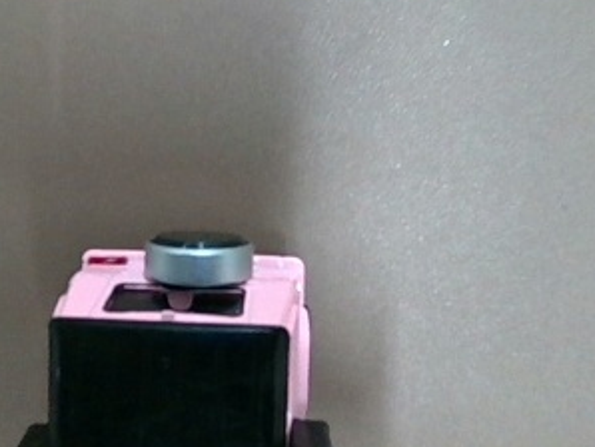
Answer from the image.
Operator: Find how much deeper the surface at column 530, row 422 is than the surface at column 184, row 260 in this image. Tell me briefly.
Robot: Estimated 46 millimetres.
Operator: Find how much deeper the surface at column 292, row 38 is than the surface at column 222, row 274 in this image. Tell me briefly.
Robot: Estimated 30 millimetres.
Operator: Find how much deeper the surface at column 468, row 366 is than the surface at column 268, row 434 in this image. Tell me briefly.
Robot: Estimated 52 millimetres.
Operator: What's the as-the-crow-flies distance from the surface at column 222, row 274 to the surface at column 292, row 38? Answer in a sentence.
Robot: My estimate is 60 millimetres.
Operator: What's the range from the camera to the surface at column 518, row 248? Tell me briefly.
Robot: Somewhere near 182 millimetres.
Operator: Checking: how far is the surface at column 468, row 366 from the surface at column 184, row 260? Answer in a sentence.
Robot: The distance is about 78 millimetres.
